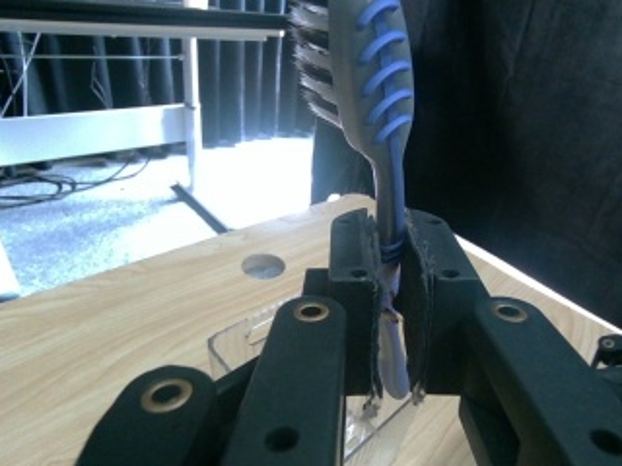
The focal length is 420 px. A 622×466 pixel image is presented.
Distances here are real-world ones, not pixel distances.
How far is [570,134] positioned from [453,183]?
405 millimetres

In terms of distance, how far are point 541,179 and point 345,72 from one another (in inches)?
52.28

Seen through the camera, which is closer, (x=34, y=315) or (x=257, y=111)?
(x=34, y=315)

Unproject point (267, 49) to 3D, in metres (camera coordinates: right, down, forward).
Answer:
(-0.243, -1.042, 2.418)

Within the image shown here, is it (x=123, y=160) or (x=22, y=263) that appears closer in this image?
(x=22, y=263)

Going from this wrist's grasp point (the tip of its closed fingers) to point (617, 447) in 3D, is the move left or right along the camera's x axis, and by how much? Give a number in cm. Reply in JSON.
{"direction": "right", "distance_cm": 1.6}

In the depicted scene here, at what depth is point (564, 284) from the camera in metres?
1.236

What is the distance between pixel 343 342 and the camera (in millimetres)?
65

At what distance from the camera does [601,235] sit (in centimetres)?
112.4

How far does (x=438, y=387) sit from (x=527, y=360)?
2.8cm

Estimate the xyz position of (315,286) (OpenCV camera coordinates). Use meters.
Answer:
(0.001, 0.011, 0.089)

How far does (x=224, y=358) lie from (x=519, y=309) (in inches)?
7.93

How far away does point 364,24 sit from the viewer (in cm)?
7.7

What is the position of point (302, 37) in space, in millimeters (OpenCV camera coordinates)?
(-2, -40, 88)

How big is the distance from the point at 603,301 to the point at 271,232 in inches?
43.55

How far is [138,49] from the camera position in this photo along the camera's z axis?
1778 millimetres

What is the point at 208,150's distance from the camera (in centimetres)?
247.5

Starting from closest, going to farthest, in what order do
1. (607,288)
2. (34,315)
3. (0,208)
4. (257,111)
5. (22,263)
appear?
(34,315), (607,288), (22,263), (0,208), (257,111)

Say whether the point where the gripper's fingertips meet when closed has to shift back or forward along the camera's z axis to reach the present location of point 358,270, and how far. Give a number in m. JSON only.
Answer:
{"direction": "back", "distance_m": 0.030}

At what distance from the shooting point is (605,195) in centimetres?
109.2

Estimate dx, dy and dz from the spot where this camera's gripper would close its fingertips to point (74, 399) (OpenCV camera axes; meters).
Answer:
(-0.194, 0.117, 0.216)

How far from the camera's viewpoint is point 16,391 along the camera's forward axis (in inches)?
13.06

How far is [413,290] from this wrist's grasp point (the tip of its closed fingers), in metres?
0.026

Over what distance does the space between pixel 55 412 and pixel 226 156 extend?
2200 millimetres

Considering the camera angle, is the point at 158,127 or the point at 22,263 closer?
the point at 22,263

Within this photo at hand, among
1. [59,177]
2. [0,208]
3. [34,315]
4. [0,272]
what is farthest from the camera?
[59,177]

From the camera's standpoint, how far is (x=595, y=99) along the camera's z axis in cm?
105.5
